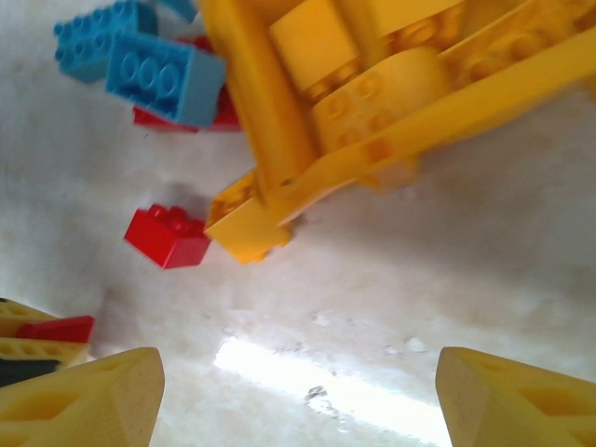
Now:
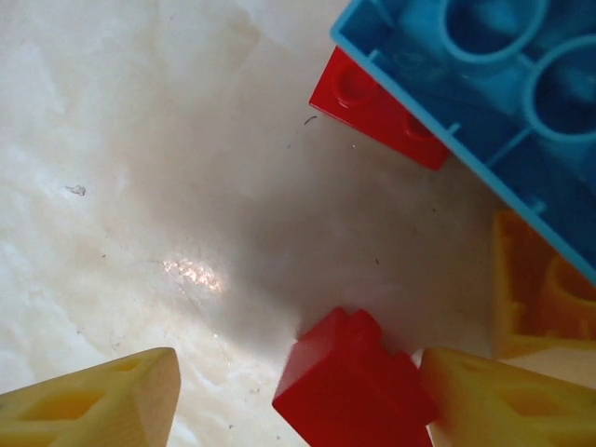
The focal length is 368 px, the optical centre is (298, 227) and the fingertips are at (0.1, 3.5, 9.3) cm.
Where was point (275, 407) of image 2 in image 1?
[126, 239]
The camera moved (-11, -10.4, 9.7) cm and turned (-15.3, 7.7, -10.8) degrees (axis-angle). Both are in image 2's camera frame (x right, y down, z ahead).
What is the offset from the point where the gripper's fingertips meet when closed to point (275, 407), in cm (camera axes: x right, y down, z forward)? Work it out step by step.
In image 1: (126, 239)
Lens distortion: small
With the camera's turn undone = (126, 239) rotated by (15.3, -7.7, 10.8) degrees = (63, 94)
Parallax in y = 94 - 407 = -313 px
Pixels from centre = 94 - 227 = -133 px
Depth = (focal length × move down - pixels from centre × move ahead) / parallax = (368 × (-10.4) - (-133) × 9.7) / (-313) = (-3827.2 - (-1290.1)) / (-313) = -2537.1 / (-313) = 8.1 cm
Right of the camera = (x - centre x) × depth / focal length = (275 - 298) × 8.1 / 368 = -0.5 cm
Down from the camera = (y - centre y) × depth / focal length = (407 - 227) × 8.1 / 368 = 4.0 cm
From the fingertips = (right, down, depth) - fingertips = (-0.5, 4.0, 8.1) - (0.1, 3.5, 9.3) = (-0.6, 0.5, -1.2) cm
Between the fingers? yes
